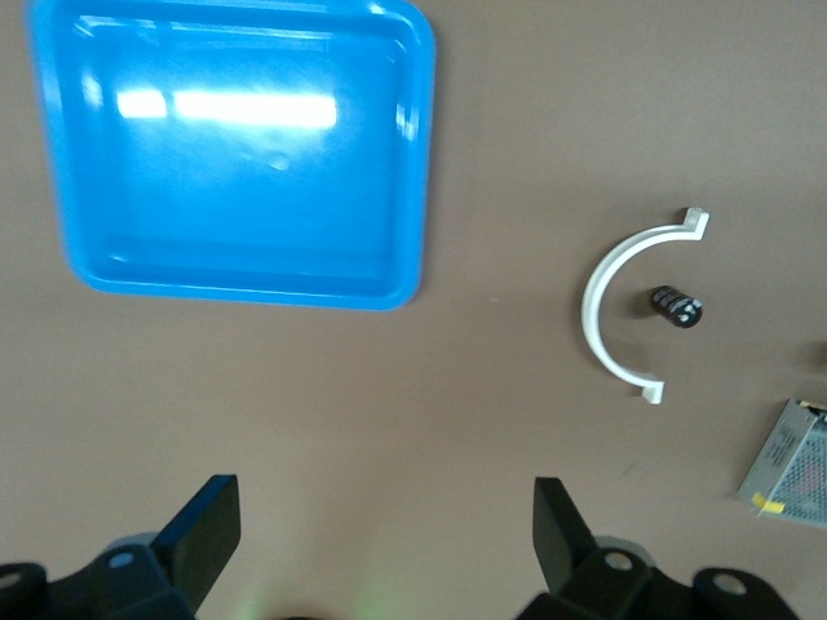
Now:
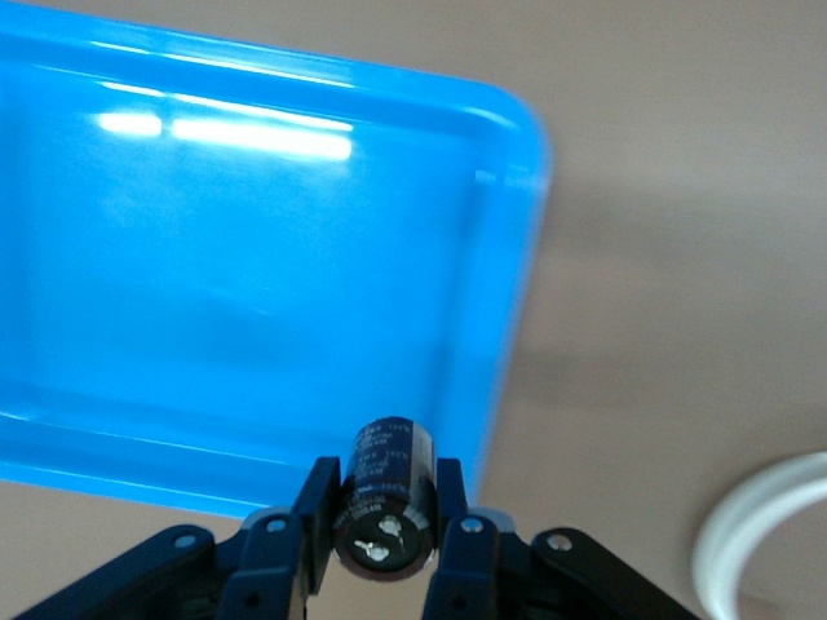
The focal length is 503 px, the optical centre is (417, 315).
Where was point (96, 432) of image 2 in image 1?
[176, 266]
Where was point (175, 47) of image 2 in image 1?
out of view
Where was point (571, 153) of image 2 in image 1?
[454, 38]
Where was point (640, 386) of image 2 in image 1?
[523, 192]
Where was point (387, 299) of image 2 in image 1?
[352, 149]
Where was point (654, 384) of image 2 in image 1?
[532, 189]
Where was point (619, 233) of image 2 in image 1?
[492, 87]
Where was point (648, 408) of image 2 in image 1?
[531, 207]
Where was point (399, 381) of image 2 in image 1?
[367, 205]
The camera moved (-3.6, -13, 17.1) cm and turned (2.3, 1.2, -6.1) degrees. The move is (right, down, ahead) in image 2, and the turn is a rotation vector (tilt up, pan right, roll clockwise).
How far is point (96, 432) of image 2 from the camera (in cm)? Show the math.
Same point in image 1: (176, 266)
Lens distortion: small
Corrected for the turn = (176, 266) rotated by (-2.3, -1.2, 6.1) degrees = (170, 260)
Parallax in y = 260 − 432 = -172 px
Pixels from centre = 260 − 315 = -55 px
Depth = (focal length × move down − pixels from centre × move ahead) ÷ parallax = (503 × (-13) − (-55) × 17.1) ÷ (-172) = (-6539 − (-940.5)) ÷ (-172) = -5598.5 ÷ (-172) = 32.5 cm
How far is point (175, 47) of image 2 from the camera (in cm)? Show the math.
Same point in image 1: out of view, so can't triangulate
Depth ≈ 23.0 cm
